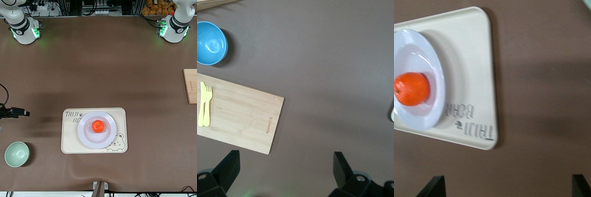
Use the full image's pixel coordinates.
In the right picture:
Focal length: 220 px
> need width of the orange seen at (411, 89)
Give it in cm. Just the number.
7
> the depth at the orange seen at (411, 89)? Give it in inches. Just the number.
18
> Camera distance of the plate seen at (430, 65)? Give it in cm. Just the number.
47
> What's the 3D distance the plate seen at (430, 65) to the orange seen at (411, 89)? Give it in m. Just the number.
0.06
